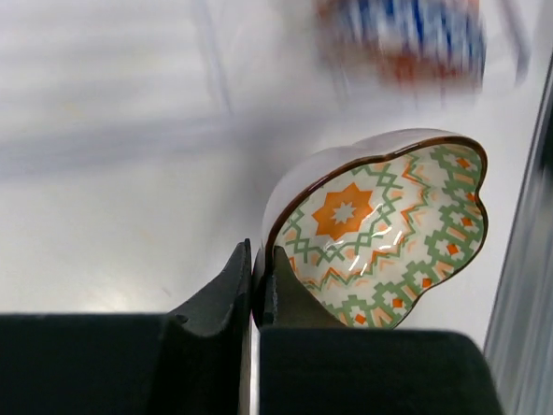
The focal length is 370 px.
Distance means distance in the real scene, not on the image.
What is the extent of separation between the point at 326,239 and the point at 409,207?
0.132 feet

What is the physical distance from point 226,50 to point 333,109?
0.334 ft

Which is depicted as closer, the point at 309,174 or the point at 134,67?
the point at 309,174

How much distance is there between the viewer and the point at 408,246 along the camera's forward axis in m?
0.17

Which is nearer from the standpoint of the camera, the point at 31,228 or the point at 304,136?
the point at 31,228

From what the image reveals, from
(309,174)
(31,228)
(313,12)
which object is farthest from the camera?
(313,12)

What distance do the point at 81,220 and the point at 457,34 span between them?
263mm

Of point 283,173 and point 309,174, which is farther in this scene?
point 283,173

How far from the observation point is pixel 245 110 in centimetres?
29.5

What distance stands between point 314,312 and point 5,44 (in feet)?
0.98

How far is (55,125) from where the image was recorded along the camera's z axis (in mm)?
257

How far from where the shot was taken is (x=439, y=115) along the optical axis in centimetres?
34.4

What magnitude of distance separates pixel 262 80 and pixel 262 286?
239 millimetres

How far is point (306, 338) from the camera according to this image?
3.2cm

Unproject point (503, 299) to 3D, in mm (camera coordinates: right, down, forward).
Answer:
(213, 86, 336)

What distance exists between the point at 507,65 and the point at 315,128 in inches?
9.17

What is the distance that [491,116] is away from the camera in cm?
36.0

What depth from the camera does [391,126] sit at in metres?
0.33

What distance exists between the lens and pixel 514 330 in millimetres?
335

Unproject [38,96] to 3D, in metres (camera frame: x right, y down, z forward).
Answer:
(-0.167, -0.078, 0.257)

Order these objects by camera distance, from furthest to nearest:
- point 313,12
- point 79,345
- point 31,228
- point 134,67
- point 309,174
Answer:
point 313,12, point 134,67, point 31,228, point 309,174, point 79,345

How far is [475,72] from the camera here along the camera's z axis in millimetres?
228

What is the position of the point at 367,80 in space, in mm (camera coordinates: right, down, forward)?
(82, -113, 326)
